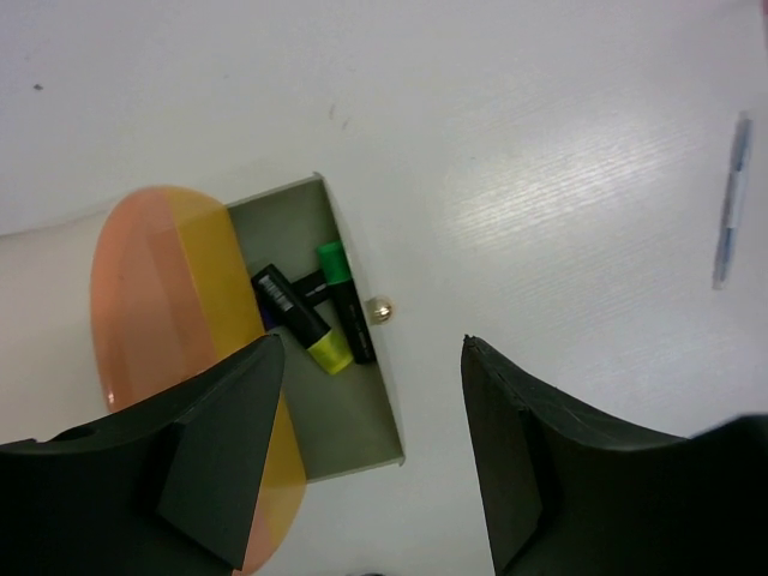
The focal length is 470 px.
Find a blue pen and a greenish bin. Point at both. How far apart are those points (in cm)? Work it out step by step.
Blue pen: at (729, 204), depth ~ 40.2 cm
Greenish bin: at (361, 420), depth ~ 38.1 cm
Gap across the image ~ 36.3 cm
Depth gap = 40.2 - 38.1 = 2.1 cm
Straight-line distance = sqrt(gap across the image**2 + depth gap**2) = sqrt(36.3**2 + 2.1**2) = 36.4 cm
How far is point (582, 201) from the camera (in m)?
0.410
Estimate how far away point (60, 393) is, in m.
0.273
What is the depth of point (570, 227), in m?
0.413
